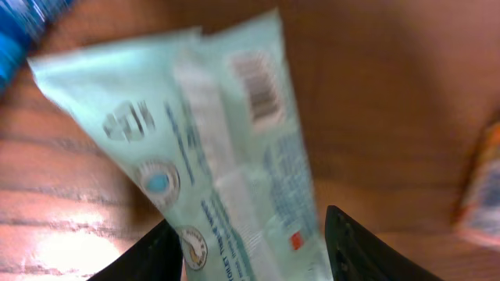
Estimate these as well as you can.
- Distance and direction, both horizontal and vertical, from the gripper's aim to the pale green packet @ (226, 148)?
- Left by 0.9 centimetres; up by 2.3 centimetres.
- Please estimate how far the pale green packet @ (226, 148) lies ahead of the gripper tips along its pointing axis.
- Roughly 2.3 centimetres.
